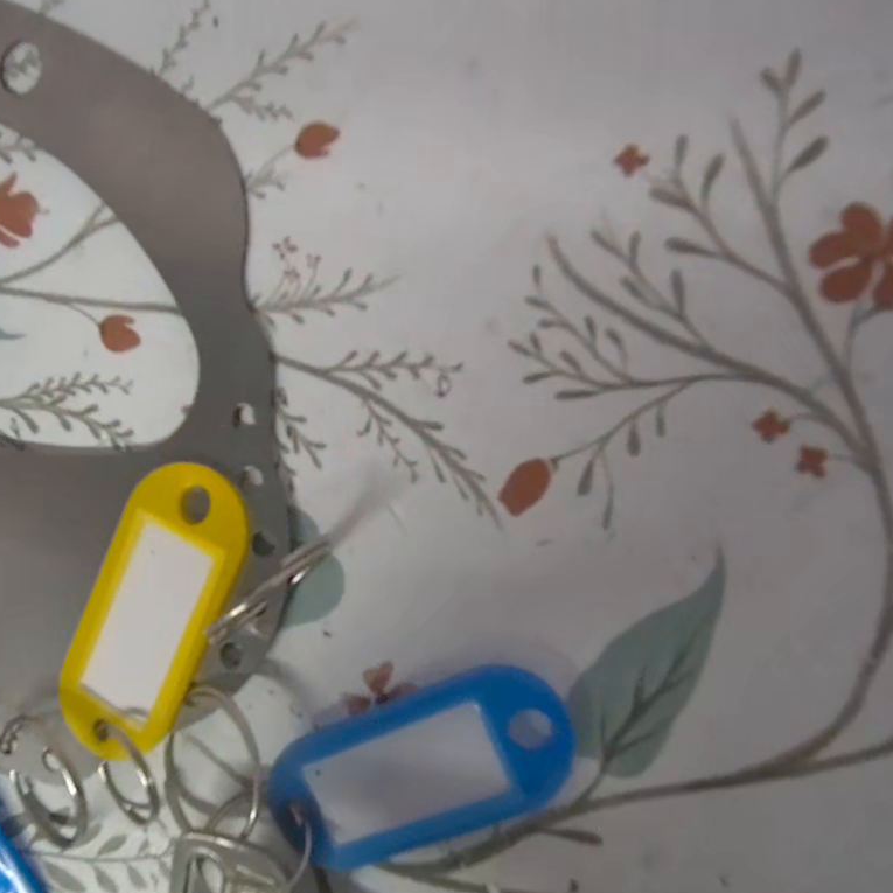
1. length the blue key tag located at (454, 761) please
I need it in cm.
4.8
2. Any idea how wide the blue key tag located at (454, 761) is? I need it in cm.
2.2
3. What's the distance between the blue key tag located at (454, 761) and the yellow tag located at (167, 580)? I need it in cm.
5.4
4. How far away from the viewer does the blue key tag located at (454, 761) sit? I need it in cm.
11.9
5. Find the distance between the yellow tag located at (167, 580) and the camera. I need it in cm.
13.0
